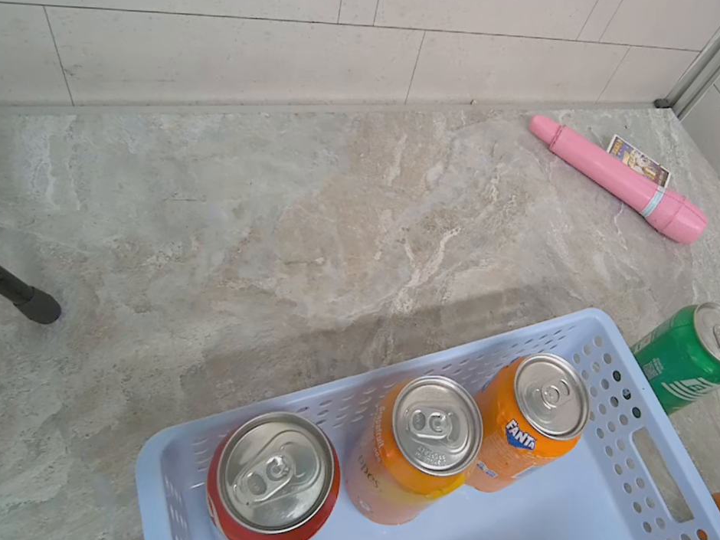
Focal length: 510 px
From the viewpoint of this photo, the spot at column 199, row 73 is 52cm away.
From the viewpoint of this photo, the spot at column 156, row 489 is 27cm away.
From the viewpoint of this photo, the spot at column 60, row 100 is 51cm away.
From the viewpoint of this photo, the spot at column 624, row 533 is 37cm away.
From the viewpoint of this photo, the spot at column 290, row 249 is 45cm away.
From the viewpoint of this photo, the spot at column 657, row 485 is 35cm away.
